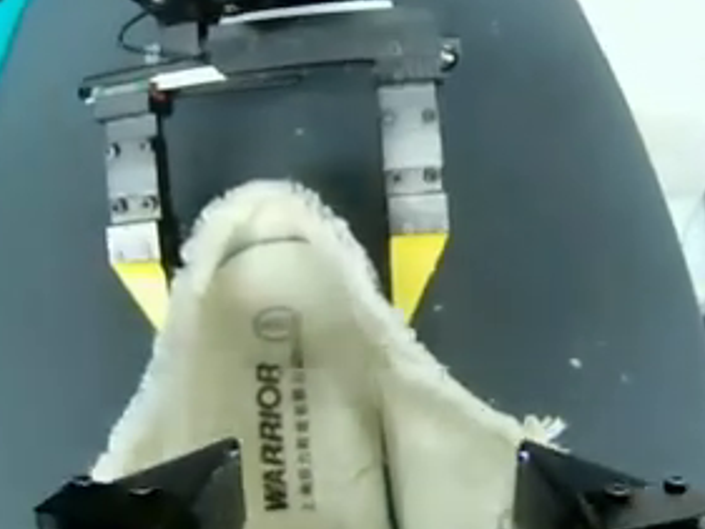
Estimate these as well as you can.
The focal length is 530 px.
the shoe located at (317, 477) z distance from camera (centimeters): 17.1
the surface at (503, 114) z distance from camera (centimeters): 24.2
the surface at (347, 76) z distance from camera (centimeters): 25.8
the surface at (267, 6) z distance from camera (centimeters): 15.9
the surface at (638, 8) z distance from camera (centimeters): 121.2
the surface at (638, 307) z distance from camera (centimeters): 20.1
